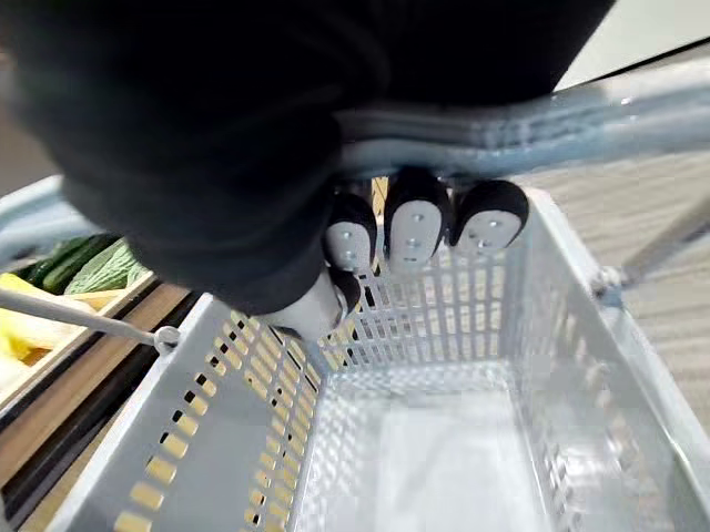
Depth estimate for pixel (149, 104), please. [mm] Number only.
45
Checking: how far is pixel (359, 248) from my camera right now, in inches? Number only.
3.4
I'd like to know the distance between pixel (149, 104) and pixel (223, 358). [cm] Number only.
22.4
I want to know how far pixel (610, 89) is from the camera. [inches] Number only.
2.3
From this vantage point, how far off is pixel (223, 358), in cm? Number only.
24.4
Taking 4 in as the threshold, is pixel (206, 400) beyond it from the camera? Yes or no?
yes
